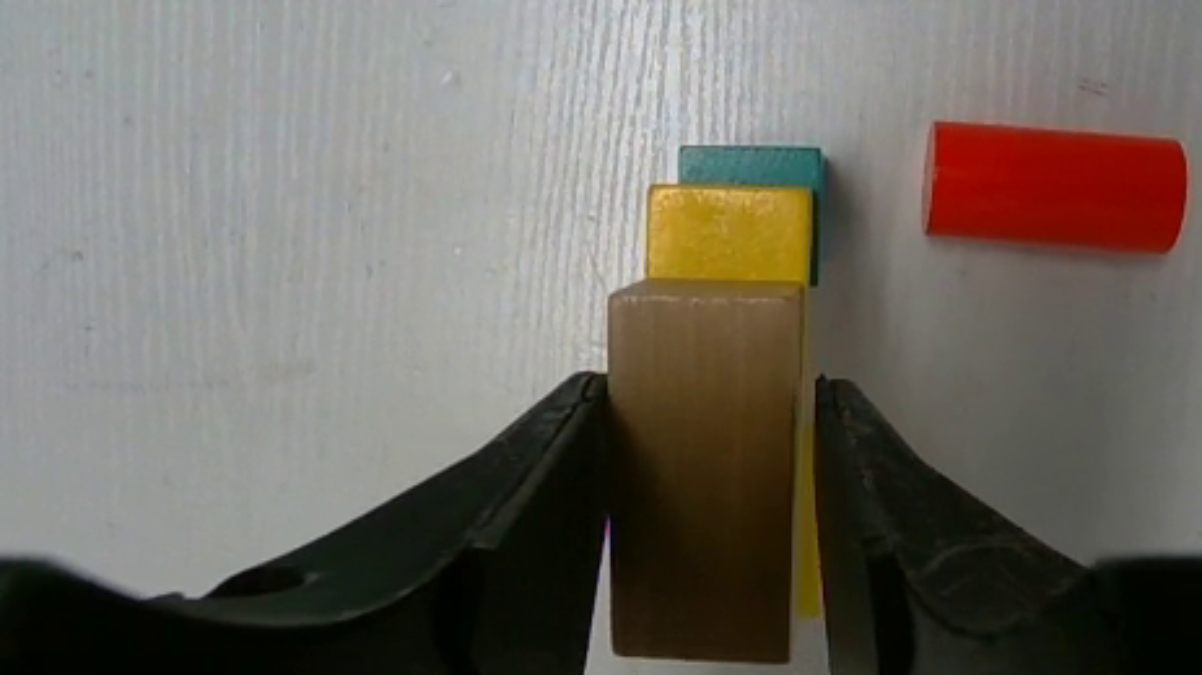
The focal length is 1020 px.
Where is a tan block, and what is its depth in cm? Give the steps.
Pixel: (704, 354)
Opposite edges: (704, 281), (704, 658)
Size in the image = 658 - 281 = 377 px
True size ≈ 5.0 cm
Depth = focal length · true size / size in the image = 1020 · 5.0 / 377 = 13.5 cm
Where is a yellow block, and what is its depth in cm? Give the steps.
Pixel: (710, 232)
Opposite edges: (647, 232), (811, 236)
Size in the image = √((811 - 647)² + (236 - 232)²) = 164 px
True size ≈ 2.5 cm
Depth = focal length · true size / size in the image = 1020 · 2.5 / 164 = 15.5 cm
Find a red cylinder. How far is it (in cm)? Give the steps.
Pixel: (1073, 188)
Opposite edges: (925, 177), (1184, 198)
Size in the image = √((1184 - 925)² + (198 - 177)²) = 260 px
True size ≈ 5.1 cm
Depth = focal length · true size / size in the image = 1020 · 5.1 / 260 = 20.0 cm
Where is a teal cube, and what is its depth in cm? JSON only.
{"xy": [733, 159], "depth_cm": 20.3}
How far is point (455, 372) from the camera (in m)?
0.239
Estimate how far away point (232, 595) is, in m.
0.075
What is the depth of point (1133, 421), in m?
0.227
